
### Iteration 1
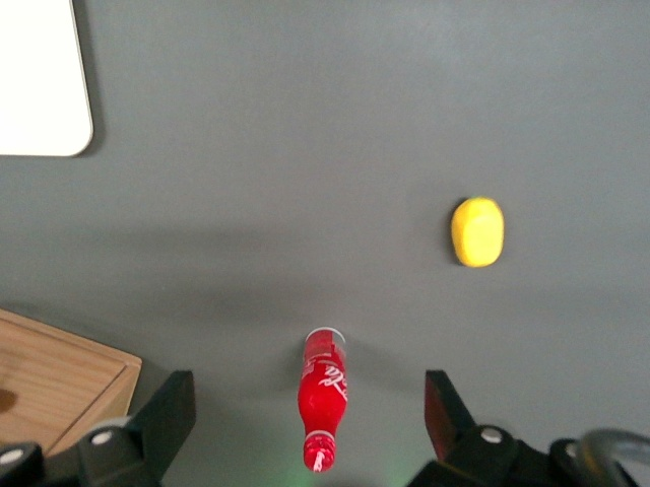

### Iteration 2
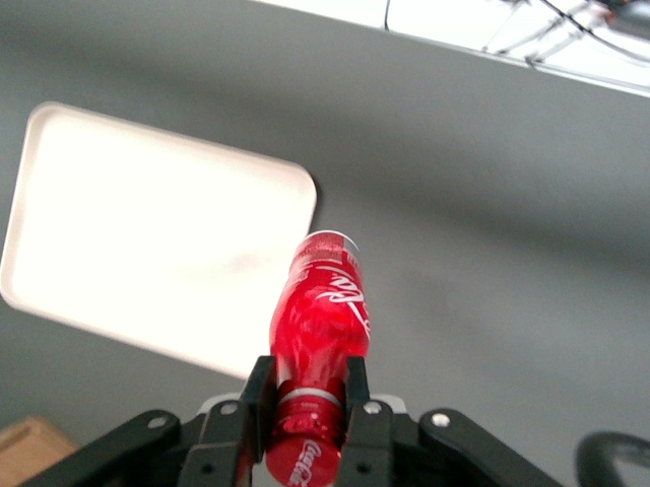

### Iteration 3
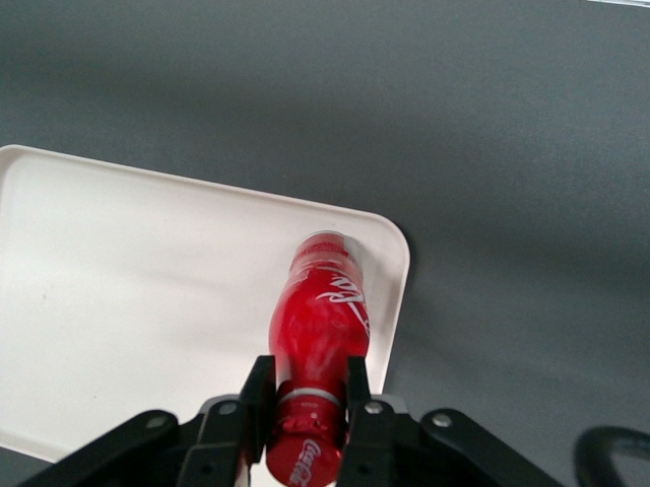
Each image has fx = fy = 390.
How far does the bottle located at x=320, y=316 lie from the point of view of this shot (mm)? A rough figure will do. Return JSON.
{"result_mm": 158}

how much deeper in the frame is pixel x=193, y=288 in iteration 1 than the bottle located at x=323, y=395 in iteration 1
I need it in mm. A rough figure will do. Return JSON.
{"result_mm": 91}

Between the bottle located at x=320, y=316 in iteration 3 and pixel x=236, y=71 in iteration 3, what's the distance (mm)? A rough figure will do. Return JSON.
{"result_mm": 248}

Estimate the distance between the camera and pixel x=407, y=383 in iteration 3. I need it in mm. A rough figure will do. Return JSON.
{"result_mm": 310}

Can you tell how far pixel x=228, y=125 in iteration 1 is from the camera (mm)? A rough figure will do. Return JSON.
{"result_mm": 431}

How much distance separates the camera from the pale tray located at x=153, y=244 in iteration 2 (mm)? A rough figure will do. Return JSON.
{"result_mm": 501}

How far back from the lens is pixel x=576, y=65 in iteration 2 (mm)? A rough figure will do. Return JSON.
{"result_mm": 446}

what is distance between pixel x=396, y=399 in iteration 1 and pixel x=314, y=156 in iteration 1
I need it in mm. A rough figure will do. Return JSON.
{"result_mm": 347}

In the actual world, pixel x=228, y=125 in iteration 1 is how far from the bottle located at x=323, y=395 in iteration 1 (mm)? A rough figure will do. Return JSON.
{"result_mm": 307}

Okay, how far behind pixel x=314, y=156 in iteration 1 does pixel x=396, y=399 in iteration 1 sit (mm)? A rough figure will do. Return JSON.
{"result_mm": 98}

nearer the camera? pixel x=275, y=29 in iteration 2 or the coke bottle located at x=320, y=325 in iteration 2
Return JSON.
{"result": "coke bottle located at x=320, y=325 in iteration 2"}

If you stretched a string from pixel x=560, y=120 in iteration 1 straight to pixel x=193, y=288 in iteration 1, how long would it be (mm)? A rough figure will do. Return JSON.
{"result_mm": 473}

